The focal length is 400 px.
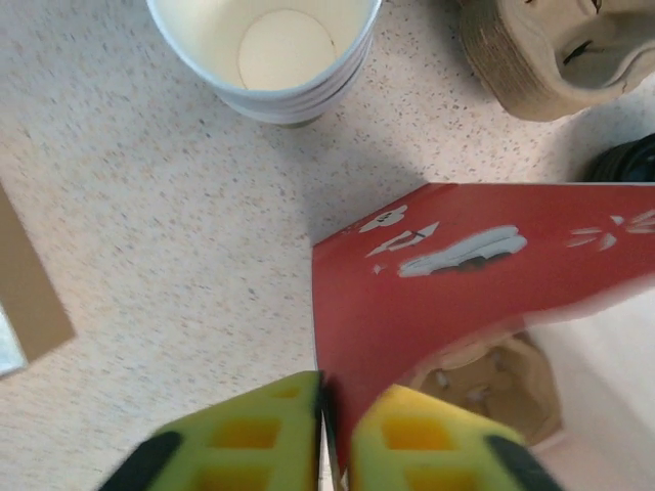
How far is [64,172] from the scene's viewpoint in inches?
12.43

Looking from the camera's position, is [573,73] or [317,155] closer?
[573,73]

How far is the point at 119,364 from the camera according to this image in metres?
0.338

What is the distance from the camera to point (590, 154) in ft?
1.062

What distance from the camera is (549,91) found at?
22.4 centimetres

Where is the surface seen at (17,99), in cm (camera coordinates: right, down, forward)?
(-24.2, -11.3, 30.8)

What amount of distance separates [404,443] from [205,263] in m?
0.284

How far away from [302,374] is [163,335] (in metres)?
0.288

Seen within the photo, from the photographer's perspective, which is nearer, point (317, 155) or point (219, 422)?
point (219, 422)

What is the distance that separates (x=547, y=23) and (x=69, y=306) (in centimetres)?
41.4

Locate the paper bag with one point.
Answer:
(461, 297)

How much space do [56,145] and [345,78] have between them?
263mm

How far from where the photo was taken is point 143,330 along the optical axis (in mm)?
334

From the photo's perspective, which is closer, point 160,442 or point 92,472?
point 160,442

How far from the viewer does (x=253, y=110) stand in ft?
0.610

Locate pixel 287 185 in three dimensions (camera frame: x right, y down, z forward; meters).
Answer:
(-0.032, -0.048, 0.321)

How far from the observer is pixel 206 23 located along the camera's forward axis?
16.3cm

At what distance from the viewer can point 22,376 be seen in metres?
0.337
